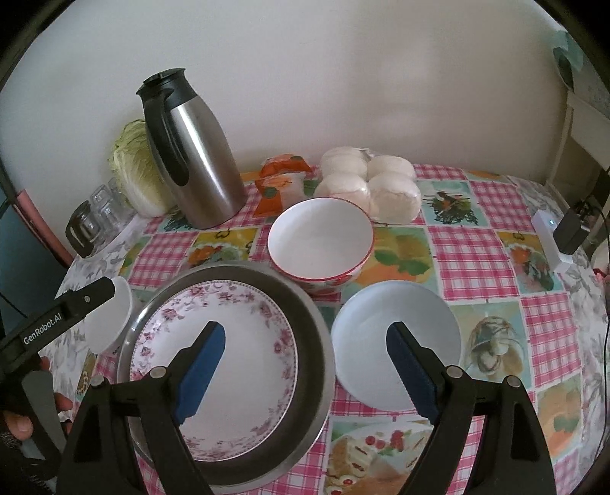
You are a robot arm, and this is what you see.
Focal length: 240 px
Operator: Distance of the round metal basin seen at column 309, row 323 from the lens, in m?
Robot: 0.189 m.
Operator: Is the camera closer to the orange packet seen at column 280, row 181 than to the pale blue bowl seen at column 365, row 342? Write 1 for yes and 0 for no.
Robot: 0
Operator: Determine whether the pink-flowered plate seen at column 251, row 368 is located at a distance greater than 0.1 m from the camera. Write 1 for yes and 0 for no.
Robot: 1
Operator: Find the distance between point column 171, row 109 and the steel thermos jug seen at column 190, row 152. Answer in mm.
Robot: 73 mm.
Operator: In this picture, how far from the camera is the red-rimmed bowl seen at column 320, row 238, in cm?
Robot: 27.2 cm.
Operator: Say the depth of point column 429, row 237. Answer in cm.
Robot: 28.8 cm.
